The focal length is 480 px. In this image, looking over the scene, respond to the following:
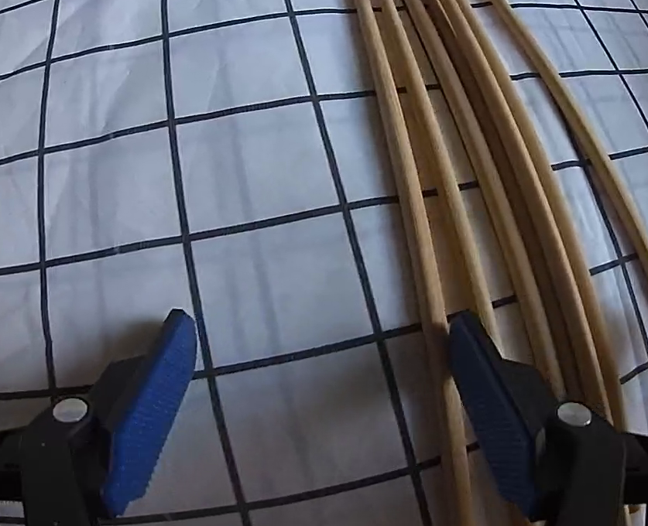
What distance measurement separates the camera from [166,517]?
113 millimetres

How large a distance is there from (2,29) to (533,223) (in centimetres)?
21.8

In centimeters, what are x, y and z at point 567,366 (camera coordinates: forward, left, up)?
(13.4, -7.6, -3.5)

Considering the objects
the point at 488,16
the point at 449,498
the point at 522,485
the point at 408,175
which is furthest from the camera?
the point at 488,16

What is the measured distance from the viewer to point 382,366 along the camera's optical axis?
0.130 m

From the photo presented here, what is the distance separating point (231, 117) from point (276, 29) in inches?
1.61

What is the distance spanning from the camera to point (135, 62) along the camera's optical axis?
0.484ft

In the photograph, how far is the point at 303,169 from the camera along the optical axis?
143 mm

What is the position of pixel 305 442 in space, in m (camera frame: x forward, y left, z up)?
(0.123, 0.005, -0.049)

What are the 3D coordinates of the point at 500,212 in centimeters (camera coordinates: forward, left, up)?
(14.2, -5.6, 1.5)

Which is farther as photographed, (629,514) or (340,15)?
(340,15)

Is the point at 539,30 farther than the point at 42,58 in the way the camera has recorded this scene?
Yes

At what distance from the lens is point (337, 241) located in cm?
13.8

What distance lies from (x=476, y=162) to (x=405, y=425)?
8.5cm

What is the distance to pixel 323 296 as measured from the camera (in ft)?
0.437

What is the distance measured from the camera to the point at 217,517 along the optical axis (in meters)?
0.115

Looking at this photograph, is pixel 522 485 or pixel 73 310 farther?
pixel 73 310

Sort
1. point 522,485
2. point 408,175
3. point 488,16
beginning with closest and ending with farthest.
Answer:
point 522,485
point 408,175
point 488,16

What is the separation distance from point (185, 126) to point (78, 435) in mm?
102

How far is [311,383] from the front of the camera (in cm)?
12.7

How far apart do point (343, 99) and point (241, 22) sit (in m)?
0.050

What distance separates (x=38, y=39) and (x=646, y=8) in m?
0.301

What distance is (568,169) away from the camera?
0.503 feet
